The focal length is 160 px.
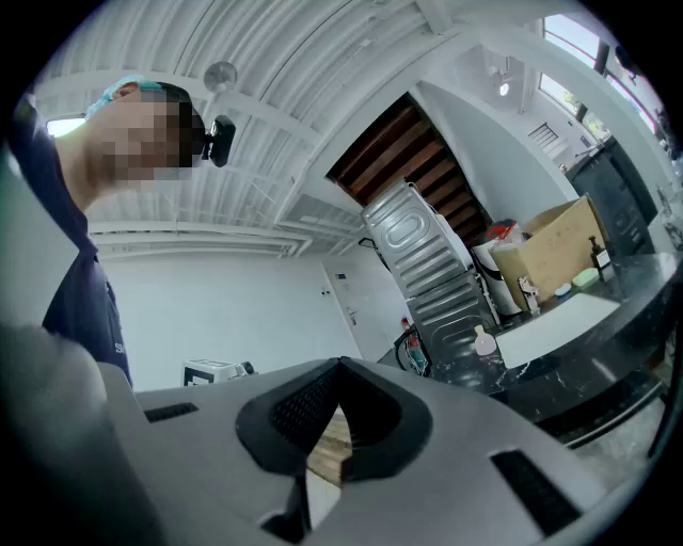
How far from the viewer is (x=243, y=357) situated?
4.778ft

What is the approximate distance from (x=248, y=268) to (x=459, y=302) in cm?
228.7

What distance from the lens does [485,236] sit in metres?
1.206

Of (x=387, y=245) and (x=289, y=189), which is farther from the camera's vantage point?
(x=289, y=189)

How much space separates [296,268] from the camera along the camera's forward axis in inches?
97.69

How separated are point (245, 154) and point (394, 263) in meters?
1.656

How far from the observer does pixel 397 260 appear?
115.9 centimetres

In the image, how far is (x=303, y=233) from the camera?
2376mm

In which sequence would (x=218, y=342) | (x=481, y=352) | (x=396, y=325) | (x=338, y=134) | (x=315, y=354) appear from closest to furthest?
(x=481, y=352) < (x=338, y=134) < (x=218, y=342) < (x=315, y=354) < (x=396, y=325)

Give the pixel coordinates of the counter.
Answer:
[566,367]

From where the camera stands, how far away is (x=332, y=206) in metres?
2.282

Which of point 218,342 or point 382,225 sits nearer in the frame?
point 382,225

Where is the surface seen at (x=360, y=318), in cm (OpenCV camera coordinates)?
(31.1, 80.4, 285.8)

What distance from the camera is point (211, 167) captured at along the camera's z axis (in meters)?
1.106

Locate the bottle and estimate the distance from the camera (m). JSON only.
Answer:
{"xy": [487, 343], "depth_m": 0.446}

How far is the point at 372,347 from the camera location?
271.0cm

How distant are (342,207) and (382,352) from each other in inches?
101.23

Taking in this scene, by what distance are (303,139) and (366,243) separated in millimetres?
2169

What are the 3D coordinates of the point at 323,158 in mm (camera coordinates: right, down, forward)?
(-184, -1118, 1358)
